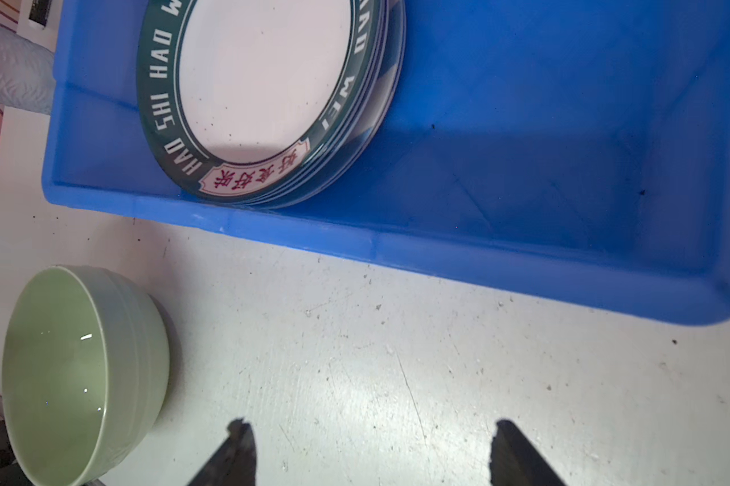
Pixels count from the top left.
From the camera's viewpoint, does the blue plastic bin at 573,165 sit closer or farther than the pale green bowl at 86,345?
closer

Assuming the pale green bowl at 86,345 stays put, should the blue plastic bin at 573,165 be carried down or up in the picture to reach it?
down

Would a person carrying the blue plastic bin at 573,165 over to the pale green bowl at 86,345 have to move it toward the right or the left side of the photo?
left

